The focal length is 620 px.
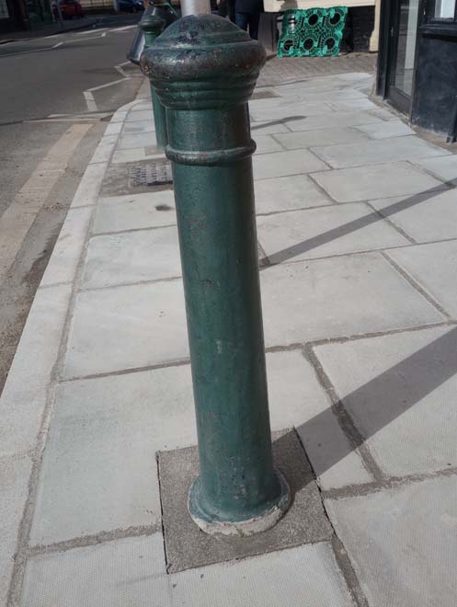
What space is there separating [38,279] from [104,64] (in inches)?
566

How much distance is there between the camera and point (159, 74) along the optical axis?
1.43 meters

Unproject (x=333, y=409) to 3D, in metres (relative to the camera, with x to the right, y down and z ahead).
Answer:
(0.42, 0.43, 2.52)

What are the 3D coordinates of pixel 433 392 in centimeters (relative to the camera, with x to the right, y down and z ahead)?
(85, 37, 257)

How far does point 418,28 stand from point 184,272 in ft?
19.4

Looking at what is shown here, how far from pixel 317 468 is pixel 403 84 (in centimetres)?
671

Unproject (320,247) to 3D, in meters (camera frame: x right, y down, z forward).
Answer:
(0.60, -0.36, 4.06)

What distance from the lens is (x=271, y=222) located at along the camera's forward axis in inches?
179

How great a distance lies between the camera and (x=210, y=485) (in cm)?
196

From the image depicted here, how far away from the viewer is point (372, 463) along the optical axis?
2.22 m

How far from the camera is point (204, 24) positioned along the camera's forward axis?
4.80 feet

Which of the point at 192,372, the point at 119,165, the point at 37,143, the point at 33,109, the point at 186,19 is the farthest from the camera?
the point at 33,109

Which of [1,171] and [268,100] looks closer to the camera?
[1,171]

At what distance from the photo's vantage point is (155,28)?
19.7ft

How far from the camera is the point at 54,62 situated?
59.5 feet

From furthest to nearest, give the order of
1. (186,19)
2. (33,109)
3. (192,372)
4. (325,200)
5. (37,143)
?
(33,109), (37,143), (325,200), (192,372), (186,19)

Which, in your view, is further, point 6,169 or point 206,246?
point 6,169

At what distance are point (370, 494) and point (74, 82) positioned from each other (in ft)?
45.0

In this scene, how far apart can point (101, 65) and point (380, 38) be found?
35.2 feet

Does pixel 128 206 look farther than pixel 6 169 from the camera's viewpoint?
No

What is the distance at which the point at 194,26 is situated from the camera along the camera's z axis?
57.5 inches

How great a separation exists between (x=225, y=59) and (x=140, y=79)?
1361 cm

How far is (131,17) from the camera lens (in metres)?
47.5
